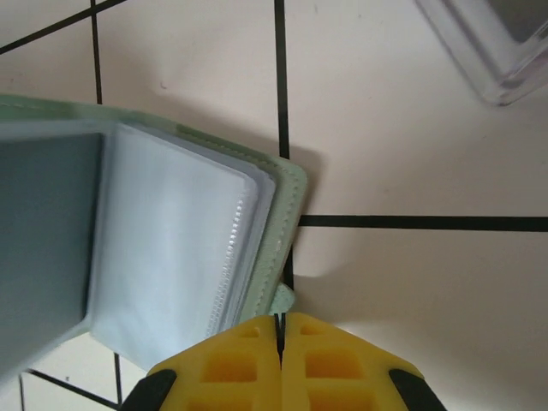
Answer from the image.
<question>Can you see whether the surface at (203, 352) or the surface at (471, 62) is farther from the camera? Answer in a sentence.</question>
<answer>Of the two, the surface at (203, 352) and the surface at (471, 62), the farther is the surface at (471, 62).</answer>
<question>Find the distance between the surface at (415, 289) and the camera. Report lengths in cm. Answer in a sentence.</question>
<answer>From where the picture was taken, the surface at (415, 289) is about 10.2 cm away.</answer>
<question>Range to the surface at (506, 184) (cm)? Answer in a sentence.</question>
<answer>The distance from the camera to the surface at (506, 184) is 8.9 cm.</answer>
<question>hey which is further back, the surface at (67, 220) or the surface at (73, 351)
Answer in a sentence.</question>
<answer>Ranking the surface at (67, 220) and the surface at (73, 351) by depth, the farther comes out as the surface at (73, 351).</answer>
